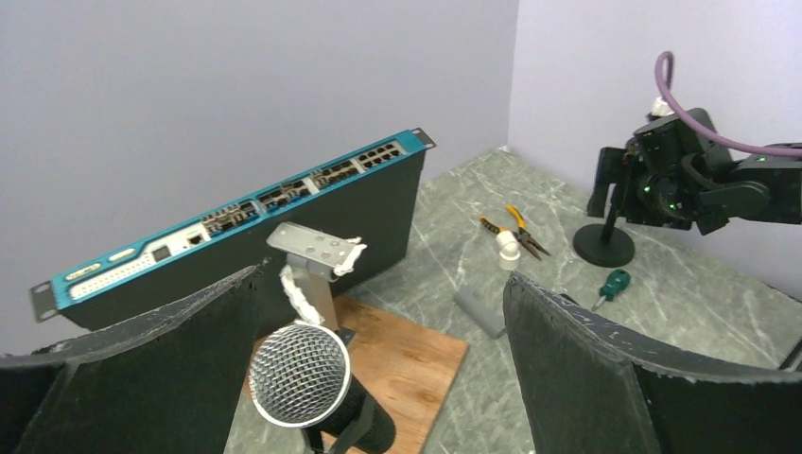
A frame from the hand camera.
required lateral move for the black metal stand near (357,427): left
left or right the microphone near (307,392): left
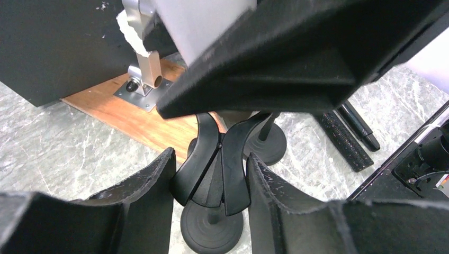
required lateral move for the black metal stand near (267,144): right
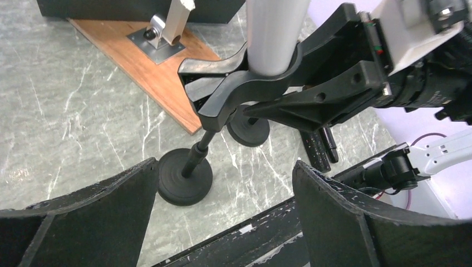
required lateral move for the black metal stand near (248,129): right
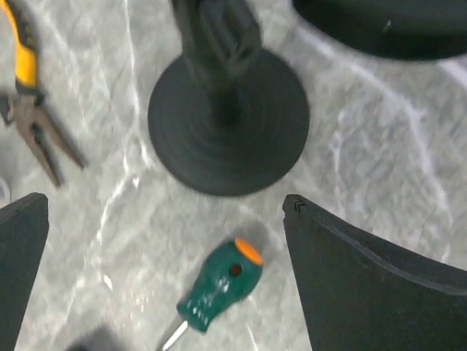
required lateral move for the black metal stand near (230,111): right
